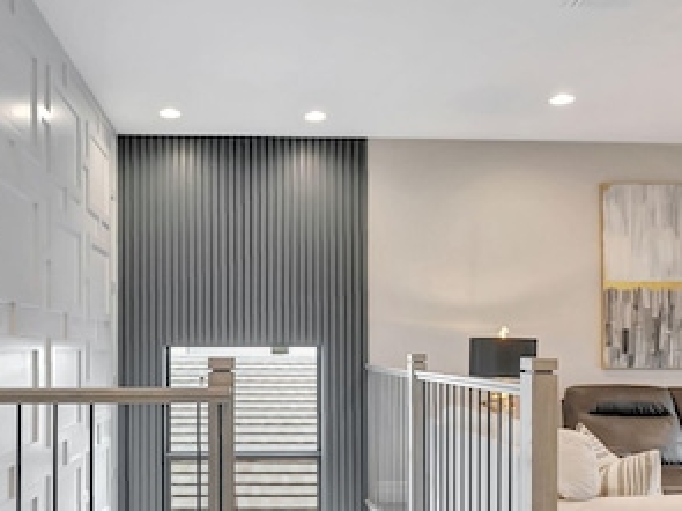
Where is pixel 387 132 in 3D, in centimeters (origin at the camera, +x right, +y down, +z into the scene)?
(30, -82, 606)

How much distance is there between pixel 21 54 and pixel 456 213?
362cm

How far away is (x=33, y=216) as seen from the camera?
3.52m

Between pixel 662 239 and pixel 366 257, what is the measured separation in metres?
2.15

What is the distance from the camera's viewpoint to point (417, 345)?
6168mm

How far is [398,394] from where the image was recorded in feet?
17.1

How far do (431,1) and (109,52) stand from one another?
1.58 m

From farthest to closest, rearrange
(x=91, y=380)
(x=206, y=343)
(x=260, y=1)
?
1. (x=206, y=343)
2. (x=91, y=380)
3. (x=260, y=1)

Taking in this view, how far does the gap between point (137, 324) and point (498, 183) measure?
2769 mm

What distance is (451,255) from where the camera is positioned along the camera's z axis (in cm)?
630

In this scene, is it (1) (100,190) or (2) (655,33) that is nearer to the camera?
(2) (655,33)

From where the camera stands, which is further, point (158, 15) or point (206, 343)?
point (206, 343)

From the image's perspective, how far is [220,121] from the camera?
5.62 m

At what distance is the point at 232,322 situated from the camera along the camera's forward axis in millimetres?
5965

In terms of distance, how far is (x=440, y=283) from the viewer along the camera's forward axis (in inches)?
247

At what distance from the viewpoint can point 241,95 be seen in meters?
5.04

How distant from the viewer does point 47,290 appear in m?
3.74

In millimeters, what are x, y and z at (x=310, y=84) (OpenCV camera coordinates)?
(-179, -934, 4871)

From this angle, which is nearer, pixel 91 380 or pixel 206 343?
pixel 91 380

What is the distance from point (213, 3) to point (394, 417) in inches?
111

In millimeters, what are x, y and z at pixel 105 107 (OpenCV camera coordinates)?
(-1437, -891, 5209)

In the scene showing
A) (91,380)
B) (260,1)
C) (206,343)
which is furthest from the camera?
(206,343)

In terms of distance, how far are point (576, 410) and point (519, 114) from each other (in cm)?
201
